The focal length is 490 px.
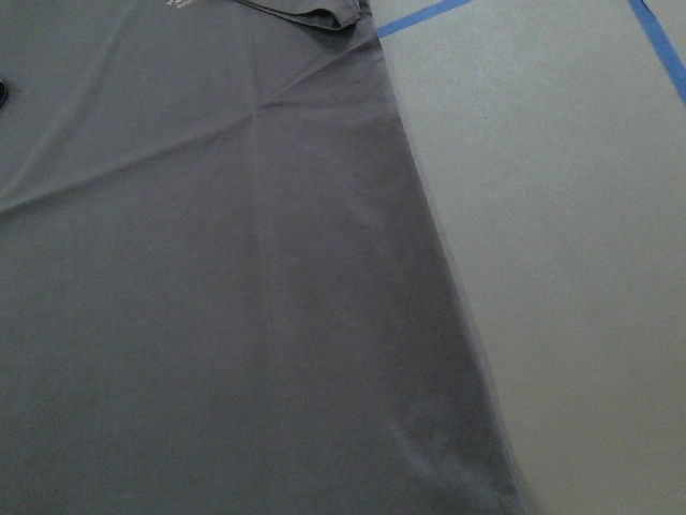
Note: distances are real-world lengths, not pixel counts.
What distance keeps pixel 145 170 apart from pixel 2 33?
28.7 centimetres

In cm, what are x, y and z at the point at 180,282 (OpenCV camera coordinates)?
(-12.1, 2.0, 36.9)

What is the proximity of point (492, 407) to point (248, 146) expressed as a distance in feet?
0.839

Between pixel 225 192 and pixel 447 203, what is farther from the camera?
pixel 225 192

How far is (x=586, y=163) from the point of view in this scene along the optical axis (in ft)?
1.008

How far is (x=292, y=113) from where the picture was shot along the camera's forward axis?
382mm

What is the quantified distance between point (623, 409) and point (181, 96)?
39.4 centimetres

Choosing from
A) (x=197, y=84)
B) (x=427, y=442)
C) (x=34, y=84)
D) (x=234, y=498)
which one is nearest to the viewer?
(x=427, y=442)

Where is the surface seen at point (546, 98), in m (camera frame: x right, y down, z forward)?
(0.134, -0.104, 0.327)

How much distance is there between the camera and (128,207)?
1.326ft

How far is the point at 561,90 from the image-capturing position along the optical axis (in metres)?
0.325

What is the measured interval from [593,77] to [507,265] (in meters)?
0.137

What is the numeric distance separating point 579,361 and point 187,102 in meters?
0.353

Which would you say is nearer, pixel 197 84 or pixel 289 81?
pixel 289 81

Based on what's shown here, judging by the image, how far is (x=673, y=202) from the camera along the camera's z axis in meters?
0.286

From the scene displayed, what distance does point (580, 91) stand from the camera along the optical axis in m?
0.321

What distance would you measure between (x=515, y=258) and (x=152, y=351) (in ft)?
0.851

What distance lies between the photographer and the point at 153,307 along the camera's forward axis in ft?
1.212

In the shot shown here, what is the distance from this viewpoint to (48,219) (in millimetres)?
427

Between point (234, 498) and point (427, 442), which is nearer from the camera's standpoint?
point (427, 442)

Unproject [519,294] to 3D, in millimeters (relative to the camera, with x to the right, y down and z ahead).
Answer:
(106, 23, 298)

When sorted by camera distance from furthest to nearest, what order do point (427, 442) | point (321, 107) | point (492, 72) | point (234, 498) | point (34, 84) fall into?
1. point (34, 84)
2. point (321, 107)
3. point (492, 72)
4. point (234, 498)
5. point (427, 442)

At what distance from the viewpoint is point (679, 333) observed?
0.877ft
